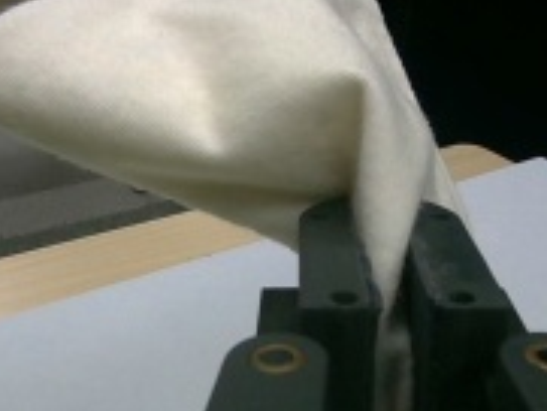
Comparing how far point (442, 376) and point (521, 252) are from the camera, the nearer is point (442, 376).
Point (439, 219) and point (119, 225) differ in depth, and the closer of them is point (439, 219).
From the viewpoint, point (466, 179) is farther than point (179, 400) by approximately 10.5 in.
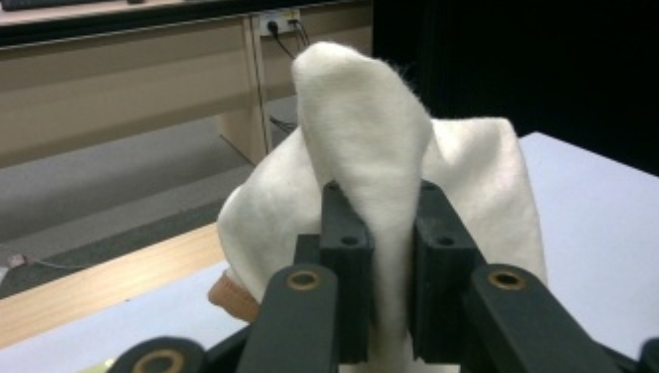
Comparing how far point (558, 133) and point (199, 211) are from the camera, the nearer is point (558, 133).
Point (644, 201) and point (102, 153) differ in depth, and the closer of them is point (644, 201).
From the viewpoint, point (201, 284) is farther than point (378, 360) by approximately 12.6 in.
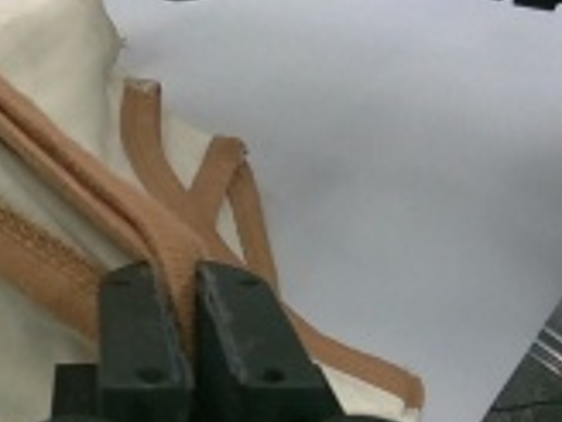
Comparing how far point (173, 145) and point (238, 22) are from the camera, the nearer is point (173, 145).
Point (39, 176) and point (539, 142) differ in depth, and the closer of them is point (39, 176).
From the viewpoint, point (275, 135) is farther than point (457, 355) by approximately 1.9 in.
